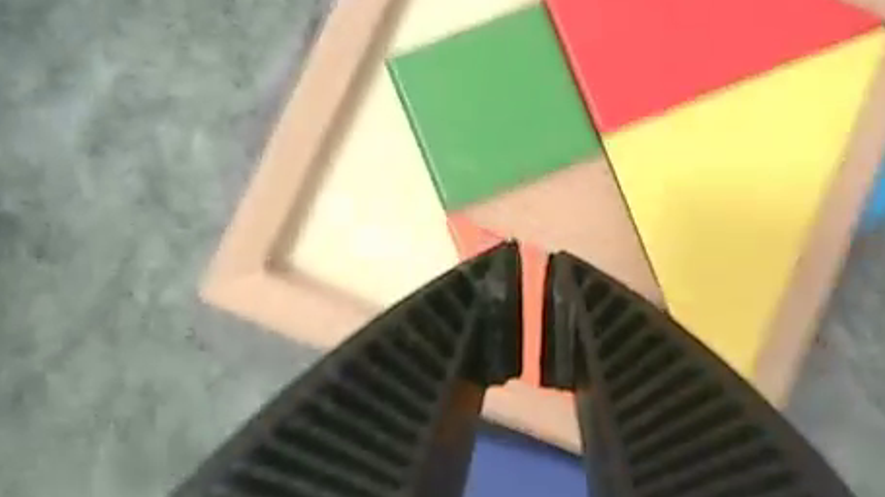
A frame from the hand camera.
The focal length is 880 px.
Going from the green square at (490, 94) to the red triangle at (668, 16) in camera left/right, up/down and forward/back terms: 0.038 metres right, 0.017 metres up and 0.004 metres forward.
If the green square were picked up and set down at the yellow triangle at (722, 175), it would have traveled across the image to the right.
In image terms, the vertical direction the yellow triangle at (722, 175) must move to reach the green square is up.
